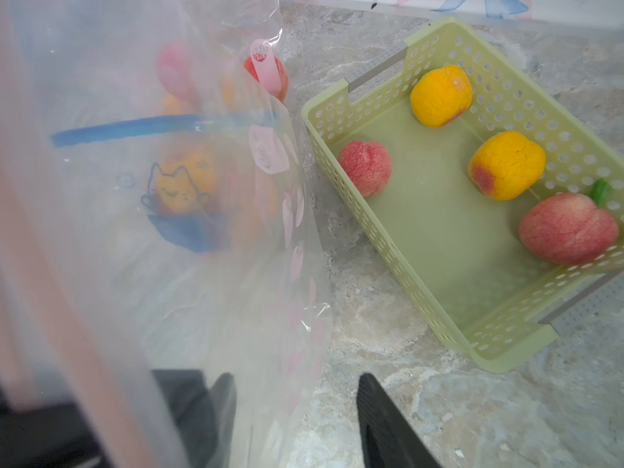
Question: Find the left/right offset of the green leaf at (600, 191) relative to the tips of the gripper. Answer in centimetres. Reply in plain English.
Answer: In the left-right direction, the green leaf at (600, 191) is displaced from the claw by 29.9 cm right.

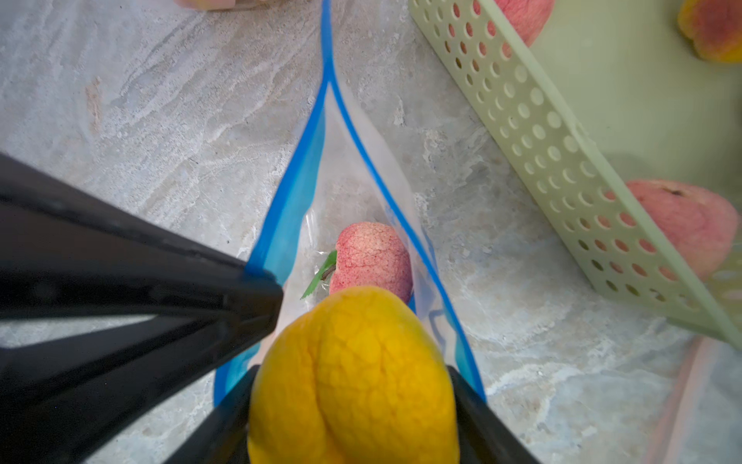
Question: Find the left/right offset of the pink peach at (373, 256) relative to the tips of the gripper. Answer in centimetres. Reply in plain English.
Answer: In the left-right direction, the pink peach at (373, 256) is displaced from the claw by 1.1 cm right.

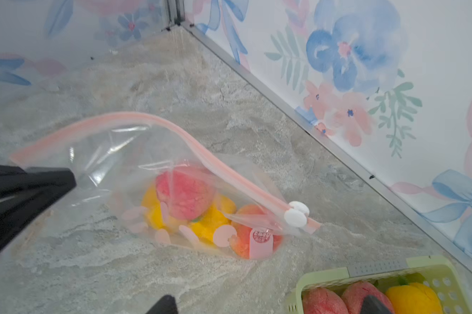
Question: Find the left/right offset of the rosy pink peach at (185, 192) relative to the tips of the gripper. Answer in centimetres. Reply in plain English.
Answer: In the left-right direction, the rosy pink peach at (185, 192) is displaced from the claw by 8.8 cm left.

